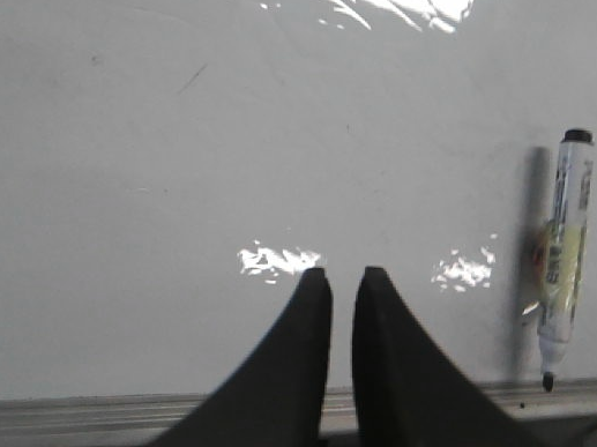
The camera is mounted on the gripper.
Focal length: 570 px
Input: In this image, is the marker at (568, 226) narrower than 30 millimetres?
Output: yes
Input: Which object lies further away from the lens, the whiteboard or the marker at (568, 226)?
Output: marker
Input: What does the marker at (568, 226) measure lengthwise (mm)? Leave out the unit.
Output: 128
